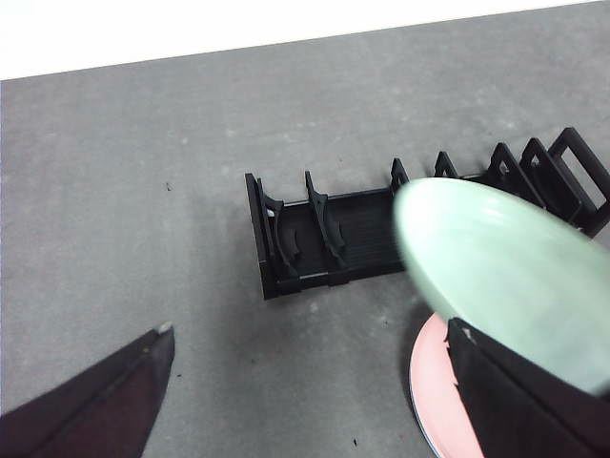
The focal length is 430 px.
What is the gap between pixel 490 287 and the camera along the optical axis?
321mm

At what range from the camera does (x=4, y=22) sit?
619 millimetres

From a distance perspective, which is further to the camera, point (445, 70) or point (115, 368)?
point (445, 70)

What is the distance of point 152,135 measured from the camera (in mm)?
620

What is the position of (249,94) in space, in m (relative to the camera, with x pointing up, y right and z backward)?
(0.210, -0.098, -0.676)

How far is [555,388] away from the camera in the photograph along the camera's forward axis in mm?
83

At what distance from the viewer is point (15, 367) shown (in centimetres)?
43.1

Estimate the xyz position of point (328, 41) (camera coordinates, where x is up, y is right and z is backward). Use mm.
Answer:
(329, 28, -759)

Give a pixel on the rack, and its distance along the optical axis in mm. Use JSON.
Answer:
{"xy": [324, 230], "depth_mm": 507}

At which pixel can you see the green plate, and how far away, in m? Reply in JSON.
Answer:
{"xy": [505, 277], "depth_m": 0.333}

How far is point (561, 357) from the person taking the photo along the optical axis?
29.8cm

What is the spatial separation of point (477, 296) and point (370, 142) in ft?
1.181

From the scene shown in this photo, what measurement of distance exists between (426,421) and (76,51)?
71.8 centimetres

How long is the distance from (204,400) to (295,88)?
1.571 ft

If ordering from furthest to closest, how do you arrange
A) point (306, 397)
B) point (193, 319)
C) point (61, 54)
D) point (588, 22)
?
point (588, 22)
point (61, 54)
point (193, 319)
point (306, 397)

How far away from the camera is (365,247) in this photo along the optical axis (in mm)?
509

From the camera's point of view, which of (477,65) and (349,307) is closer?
(349,307)

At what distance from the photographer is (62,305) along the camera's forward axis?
0.470 meters

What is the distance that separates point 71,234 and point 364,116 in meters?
0.427
